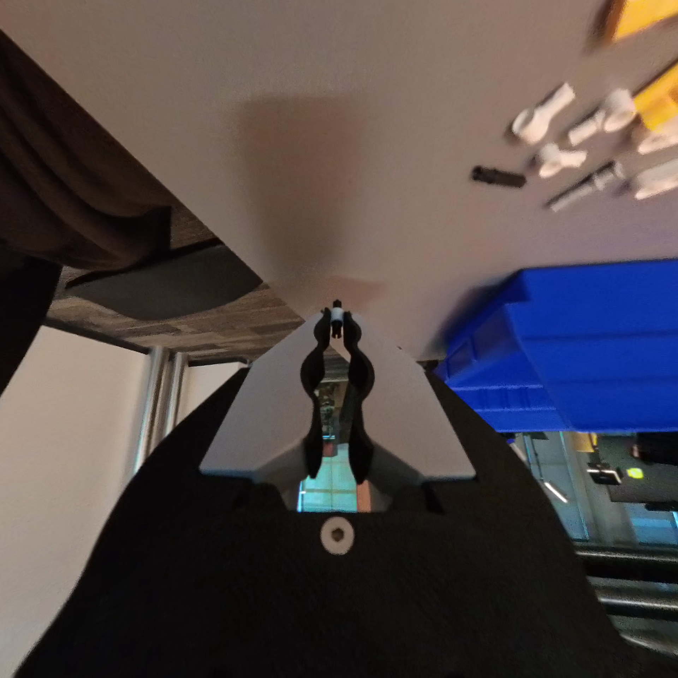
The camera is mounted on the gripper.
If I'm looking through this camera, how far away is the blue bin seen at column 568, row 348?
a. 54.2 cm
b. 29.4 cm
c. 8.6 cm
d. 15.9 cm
d
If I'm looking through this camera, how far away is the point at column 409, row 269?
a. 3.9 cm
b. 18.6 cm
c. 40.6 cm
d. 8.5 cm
b
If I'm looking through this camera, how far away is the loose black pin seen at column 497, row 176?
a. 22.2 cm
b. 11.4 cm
b
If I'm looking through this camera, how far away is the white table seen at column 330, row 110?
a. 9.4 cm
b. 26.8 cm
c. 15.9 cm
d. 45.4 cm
a
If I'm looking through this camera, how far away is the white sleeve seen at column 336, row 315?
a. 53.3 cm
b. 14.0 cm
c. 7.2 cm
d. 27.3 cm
b
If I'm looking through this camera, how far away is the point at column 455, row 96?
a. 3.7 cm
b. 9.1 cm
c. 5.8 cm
b
